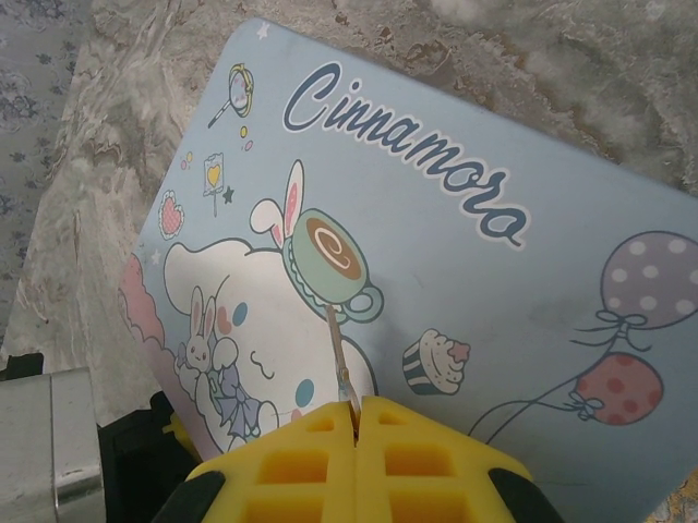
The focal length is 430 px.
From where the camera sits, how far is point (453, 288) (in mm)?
92

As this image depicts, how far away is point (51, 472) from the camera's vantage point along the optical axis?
9.4 cm

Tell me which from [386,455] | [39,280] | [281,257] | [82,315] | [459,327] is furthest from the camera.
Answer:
[39,280]

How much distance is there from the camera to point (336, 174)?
116 mm

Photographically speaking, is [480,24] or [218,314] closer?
[218,314]

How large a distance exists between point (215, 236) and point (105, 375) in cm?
25.1

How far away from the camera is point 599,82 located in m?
0.149

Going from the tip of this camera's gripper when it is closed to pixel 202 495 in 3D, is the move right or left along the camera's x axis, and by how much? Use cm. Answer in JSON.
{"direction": "left", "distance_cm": 2.2}

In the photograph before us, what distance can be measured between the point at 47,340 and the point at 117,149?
0.194 metres

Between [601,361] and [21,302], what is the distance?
0.548m

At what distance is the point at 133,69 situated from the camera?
1.205ft

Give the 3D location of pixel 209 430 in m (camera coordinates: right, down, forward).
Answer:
(-0.045, 0.054, 0.136)

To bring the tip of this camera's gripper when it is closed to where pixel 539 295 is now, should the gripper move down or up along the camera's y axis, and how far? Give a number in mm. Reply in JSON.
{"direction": "up", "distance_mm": 29}

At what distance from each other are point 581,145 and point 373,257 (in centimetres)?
9.7

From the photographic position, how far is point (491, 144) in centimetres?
9.3

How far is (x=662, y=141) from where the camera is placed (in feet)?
0.447

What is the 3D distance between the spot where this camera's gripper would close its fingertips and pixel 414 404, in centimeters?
1.4

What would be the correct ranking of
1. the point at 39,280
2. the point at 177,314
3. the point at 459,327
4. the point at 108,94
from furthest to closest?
the point at 39,280
the point at 108,94
the point at 177,314
the point at 459,327

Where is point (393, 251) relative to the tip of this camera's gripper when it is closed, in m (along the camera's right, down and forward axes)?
(0.009, -0.038, 0.010)

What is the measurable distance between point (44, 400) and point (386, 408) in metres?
0.090

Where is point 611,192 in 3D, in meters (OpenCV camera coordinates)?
(0.048, -0.013, 0.077)

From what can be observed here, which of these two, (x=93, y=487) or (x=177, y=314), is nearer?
(x=93, y=487)

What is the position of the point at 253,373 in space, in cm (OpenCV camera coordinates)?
(-2.9, 3.3, 12.6)

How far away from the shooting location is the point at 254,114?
13.9 cm

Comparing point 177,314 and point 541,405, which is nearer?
point 541,405

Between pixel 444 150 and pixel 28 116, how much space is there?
569mm

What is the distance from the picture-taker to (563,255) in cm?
8.0
